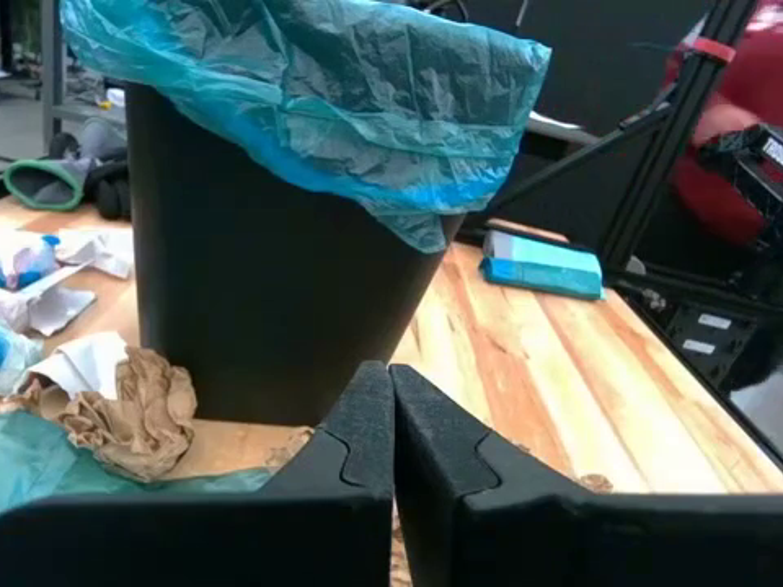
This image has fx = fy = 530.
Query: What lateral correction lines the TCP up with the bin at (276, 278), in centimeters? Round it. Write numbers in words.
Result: Left: four centimetres.
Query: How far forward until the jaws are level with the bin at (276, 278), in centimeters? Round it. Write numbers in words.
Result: Eleven centimetres.
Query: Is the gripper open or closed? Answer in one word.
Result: Closed
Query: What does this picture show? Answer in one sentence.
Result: A black bin with a translucent blue-green liner stands in front of a dark gripper, with crumpled paper and plastic to its left and a blue packet to its right.
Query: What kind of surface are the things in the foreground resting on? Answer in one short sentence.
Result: They are on a light wooden tabletop.
